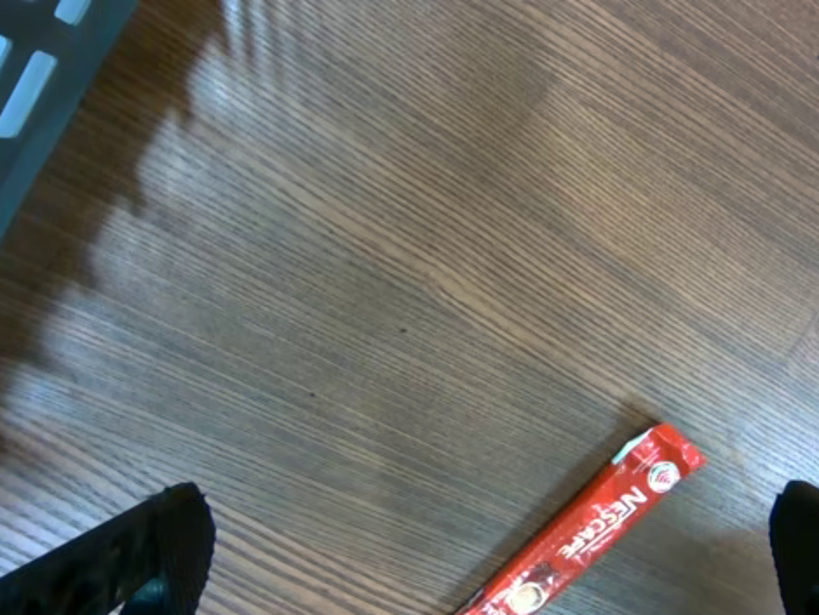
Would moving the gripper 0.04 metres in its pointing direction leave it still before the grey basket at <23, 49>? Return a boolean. true
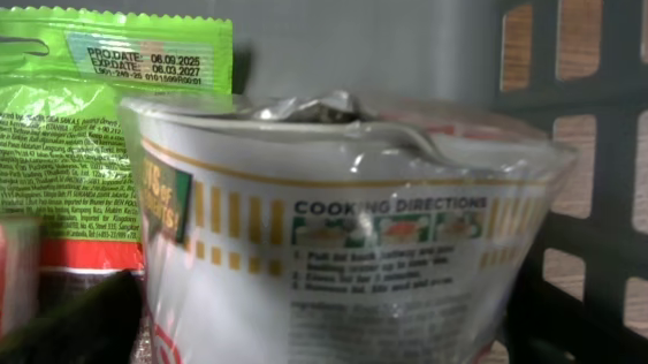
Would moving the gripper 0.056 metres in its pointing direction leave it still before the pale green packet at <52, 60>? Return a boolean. false
